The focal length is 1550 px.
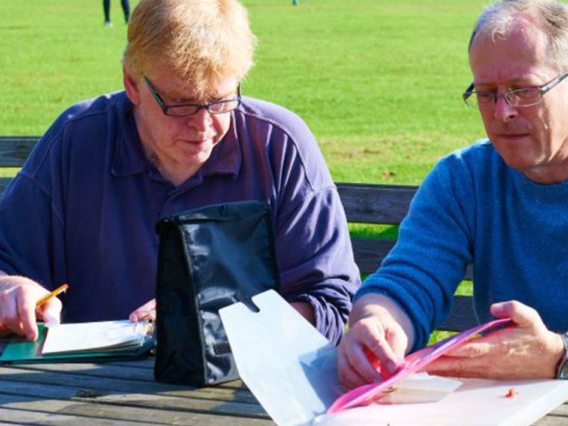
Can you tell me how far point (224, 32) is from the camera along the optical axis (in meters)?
3.39

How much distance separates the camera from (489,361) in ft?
8.96

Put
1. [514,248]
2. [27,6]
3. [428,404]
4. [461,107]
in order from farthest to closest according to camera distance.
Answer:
[27,6] → [461,107] → [514,248] → [428,404]

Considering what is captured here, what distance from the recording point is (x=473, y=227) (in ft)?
10.8

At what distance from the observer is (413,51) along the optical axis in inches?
815

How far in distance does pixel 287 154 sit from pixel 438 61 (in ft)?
52.2

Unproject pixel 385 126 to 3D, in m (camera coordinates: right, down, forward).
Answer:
(0.88, -0.75, 13.37)

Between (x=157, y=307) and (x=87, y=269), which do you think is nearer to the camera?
(x=157, y=307)

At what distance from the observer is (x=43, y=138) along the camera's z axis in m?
3.75

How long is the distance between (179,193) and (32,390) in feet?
2.64

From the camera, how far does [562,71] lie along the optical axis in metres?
3.06

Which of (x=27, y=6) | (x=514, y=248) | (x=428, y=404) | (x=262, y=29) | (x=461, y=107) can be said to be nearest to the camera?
(x=428, y=404)

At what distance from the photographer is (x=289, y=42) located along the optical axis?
73.1 feet

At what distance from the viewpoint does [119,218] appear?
363 cm

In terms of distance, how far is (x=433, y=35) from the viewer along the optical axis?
23423 mm

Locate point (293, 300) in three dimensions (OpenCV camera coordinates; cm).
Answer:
(2, 20, 347)

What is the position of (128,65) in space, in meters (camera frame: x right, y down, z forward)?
(-0.35, -0.33, 3.48)

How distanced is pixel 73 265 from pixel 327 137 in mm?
9105

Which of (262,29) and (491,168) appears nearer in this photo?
(491,168)

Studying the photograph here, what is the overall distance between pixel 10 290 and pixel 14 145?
1.66 metres

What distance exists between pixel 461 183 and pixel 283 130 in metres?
0.52

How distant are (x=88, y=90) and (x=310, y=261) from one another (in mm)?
12943
